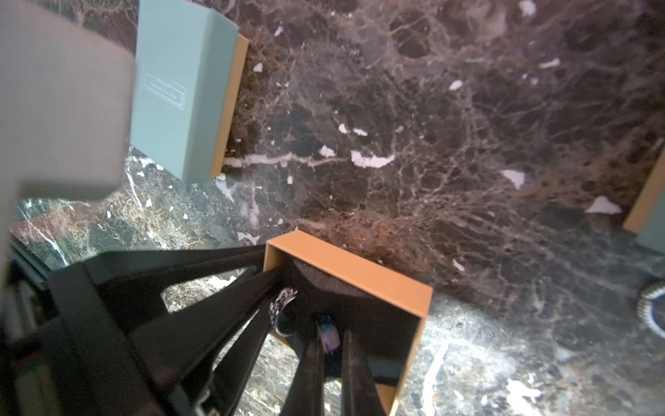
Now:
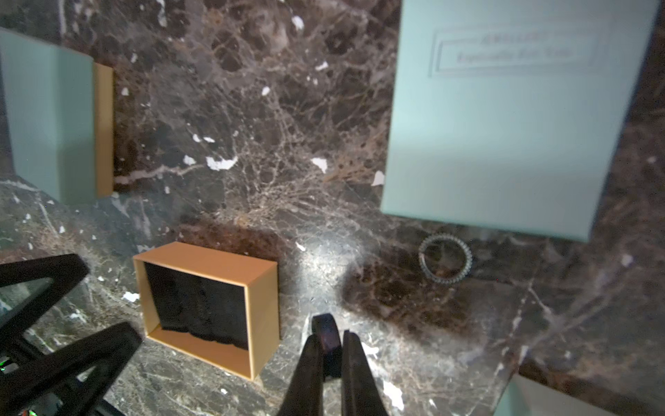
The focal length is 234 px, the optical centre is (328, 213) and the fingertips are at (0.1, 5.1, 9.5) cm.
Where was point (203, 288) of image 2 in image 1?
[341, 298]
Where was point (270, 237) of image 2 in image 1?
[418, 249]
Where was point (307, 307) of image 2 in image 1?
[450, 332]
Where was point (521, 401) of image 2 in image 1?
out of view
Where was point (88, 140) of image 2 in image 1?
[218, 116]
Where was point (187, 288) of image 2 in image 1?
[314, 291]
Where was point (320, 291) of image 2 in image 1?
[474, 318]
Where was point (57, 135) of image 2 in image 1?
[194, 109]
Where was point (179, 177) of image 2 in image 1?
[310, 168]
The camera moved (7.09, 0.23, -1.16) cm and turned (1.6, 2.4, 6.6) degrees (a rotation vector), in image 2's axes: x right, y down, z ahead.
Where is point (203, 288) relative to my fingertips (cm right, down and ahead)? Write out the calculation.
Match in image 1: (341, 298)
Lens distortion: small
With the camera's turn undone = (341, 298) rotated by (-1.6, -2.4, -6.6) degrees = (341, 304)
Disparity in x = 341 - 203 = 138 px
Pixels from centre = 341 - 328 = 13 px
Depth = (focal length × move right - pixels from centre × move ahead) / disparity = (234 × 7.09 - 13 × (-1.16)) / 138 = (1659.06 - (-15.08)) / 138 = 1674.14 / 138 = 12.1 cm
Right of the camera ≈ -6.5 cm
Down from the camera ≈ 3.6 cm
Offset = (right, down, depth) - fingertips = (-6.5, 3.6, 12.1) - (0.1, 5.1, 9.5) = (-6.6, -1.5, 2.6) cm
Would the fingertips close on that exact spot? no
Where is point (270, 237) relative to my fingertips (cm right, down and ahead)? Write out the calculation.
Match in image 1: (418, 249)
Lens distortion: small
With the camera's turn undone = (418, 249) rotated by (-1.6, -2.4, -6.6) degrees = (411, 245)
Disparity in x = 411 - 270 = 141 px
Pixels from centre = 411 - 328 = 83 px
Depth = (focal length × move right - pixels from centre × move ahead) / disparity = (234 × 7.09 - 83 × (-1.16)) / 141 = (1659.06 - (-96.28)) / 141 = 1755.34 / 141 = 12.4 cm
Right of the camera = (x - centre x) × depth / focal length = (270 - 328) × 12.4 / 234 = -3.1 cm
Down from the camera = (y - centre y) × depth / focal length = (237 - 213) × 12.4 / 234 = 1.3 cm
Offset = (right, down, depth) - fingertips = (-3.1, 1.3, 12.4) - (0.1, 5.1, 9.5) = (-3.2, -3.8, 2.9) cm
Would the fingertips close on that exact spot? no
